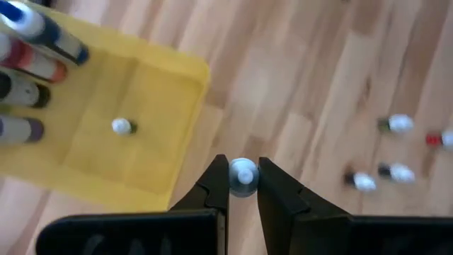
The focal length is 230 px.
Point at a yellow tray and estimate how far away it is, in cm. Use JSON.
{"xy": [140, 82], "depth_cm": 31.5}
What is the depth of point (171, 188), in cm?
30.8
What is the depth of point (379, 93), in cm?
33.0
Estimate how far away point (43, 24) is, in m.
0.230
